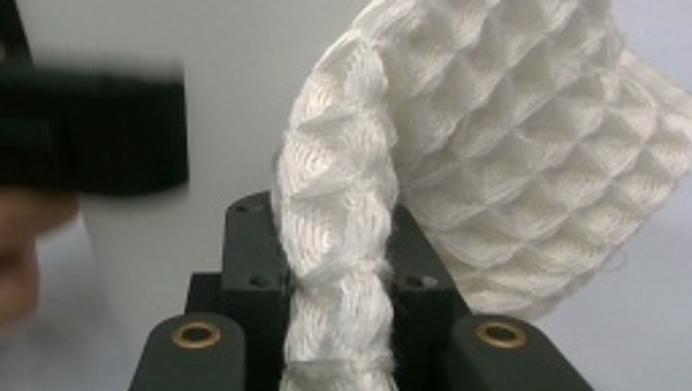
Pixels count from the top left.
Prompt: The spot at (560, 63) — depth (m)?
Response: 0.126

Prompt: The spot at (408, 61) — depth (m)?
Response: 0.099

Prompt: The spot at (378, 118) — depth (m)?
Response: 0.091

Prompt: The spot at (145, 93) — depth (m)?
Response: 0.123

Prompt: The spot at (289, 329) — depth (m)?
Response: 0.079

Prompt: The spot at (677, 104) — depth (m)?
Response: 0.155

